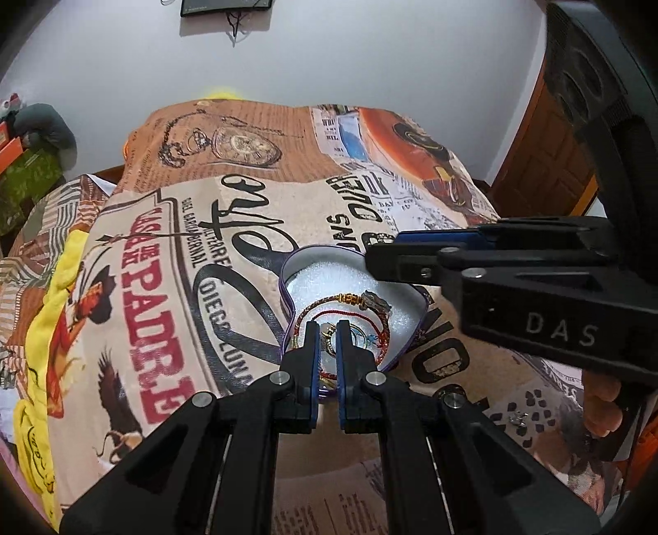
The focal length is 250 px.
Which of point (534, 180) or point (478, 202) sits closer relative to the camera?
point (478, 202)

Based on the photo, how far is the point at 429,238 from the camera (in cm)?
12.7

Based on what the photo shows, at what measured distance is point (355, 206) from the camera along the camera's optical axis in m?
0.27

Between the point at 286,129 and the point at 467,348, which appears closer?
the point at 467,348

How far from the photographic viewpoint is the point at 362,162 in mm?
413

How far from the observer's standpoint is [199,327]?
6.22 inches

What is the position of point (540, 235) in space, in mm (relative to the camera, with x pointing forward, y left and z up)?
(92, -104, 15)

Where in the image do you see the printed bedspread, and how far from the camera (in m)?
(136, 288), 0.154 m

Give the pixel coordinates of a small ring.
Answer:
(328, 340)

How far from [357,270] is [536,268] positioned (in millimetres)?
134

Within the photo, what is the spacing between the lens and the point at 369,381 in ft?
0.25

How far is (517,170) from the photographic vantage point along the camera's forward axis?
4.918 ft

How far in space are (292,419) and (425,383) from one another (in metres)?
0.11

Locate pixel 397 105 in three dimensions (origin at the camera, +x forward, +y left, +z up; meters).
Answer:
(1.222, -0.394, 0.932)

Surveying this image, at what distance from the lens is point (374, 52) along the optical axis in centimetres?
94.2

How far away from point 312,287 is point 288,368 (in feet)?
0.30

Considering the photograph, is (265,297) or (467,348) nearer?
(467,348)

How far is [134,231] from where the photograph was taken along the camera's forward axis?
0.20 metres

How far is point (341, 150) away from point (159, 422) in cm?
55.9

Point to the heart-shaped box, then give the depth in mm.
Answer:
(354, 264), 183 mm
